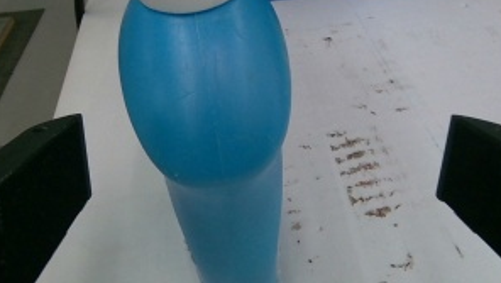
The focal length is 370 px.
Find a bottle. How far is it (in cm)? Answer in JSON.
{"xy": [205, 73], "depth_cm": 9.5}
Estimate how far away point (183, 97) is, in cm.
9.5
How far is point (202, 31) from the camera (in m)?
0.097
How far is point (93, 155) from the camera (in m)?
0.288
